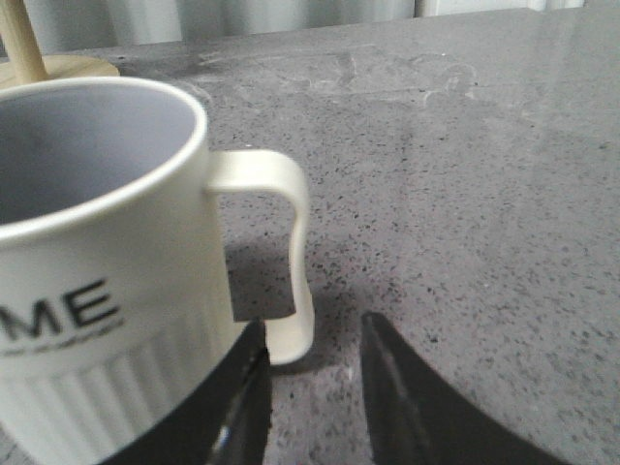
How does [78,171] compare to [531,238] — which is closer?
[78,171]

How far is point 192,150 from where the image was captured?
0.108 meters

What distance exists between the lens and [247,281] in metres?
0.211

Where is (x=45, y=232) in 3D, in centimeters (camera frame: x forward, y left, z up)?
(8.7, 4.7, -0.2)

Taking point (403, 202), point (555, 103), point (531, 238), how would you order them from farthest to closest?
point (555, 103) > point (403, 202) > point (531, 238)

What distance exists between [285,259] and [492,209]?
0.368 feet

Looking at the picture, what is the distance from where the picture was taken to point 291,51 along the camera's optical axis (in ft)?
1.515

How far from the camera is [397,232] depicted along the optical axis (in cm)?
23.5

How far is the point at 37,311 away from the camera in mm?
96

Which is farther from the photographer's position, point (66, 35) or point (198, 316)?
point (66, 35)

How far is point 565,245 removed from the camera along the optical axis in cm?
22.5

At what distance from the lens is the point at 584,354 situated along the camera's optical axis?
17.6cm

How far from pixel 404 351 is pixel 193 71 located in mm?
387

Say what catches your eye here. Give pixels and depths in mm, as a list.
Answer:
- cup (98, 272): 97 mm

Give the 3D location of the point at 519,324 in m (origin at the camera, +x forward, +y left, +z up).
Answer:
(0.188, -0.083, -0.040)

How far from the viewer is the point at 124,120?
145 millimetres

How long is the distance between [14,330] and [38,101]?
7.4cm

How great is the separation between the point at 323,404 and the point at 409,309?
55 mm
